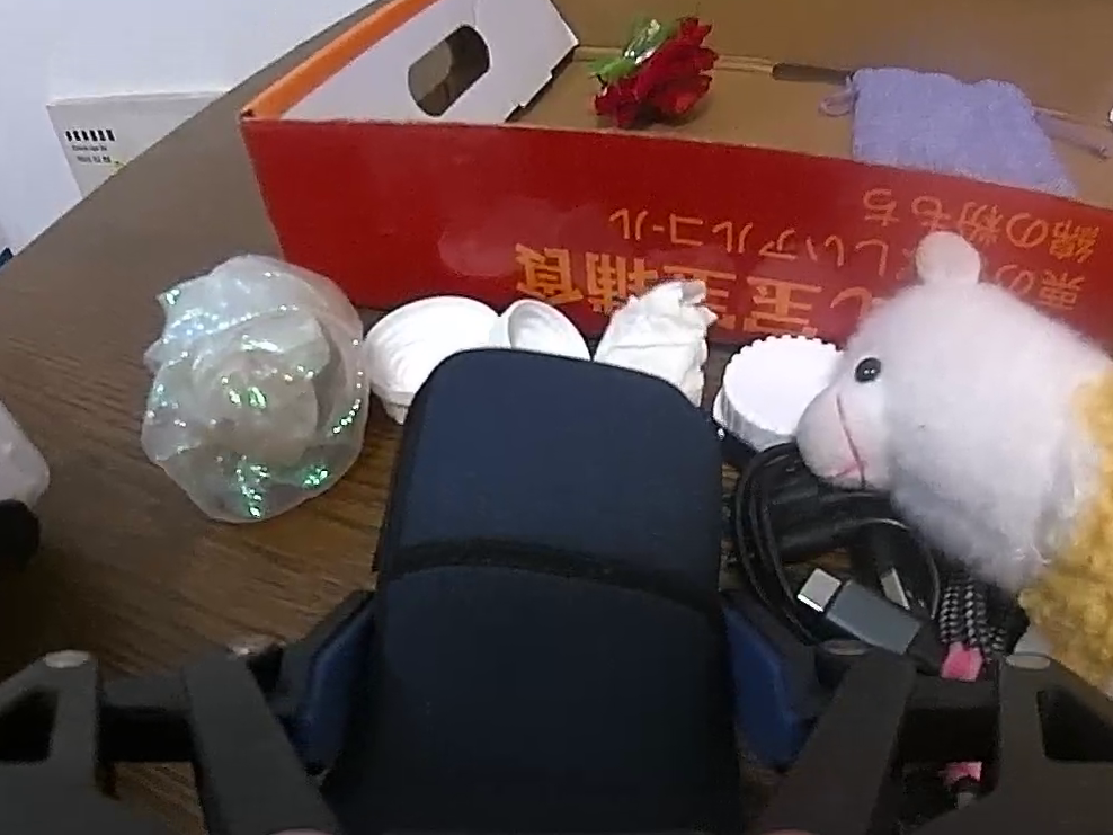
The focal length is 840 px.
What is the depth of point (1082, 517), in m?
0.120
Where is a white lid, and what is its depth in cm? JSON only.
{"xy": [772, 391], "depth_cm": 20.5}
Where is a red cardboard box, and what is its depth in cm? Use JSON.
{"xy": [659, 260], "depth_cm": 21.8}
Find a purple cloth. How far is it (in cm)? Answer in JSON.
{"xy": [952, 136], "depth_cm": 31.1}
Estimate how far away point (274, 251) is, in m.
0.317
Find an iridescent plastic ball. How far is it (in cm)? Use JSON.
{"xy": [255, 394], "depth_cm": 19.2}
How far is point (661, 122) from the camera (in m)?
0.353
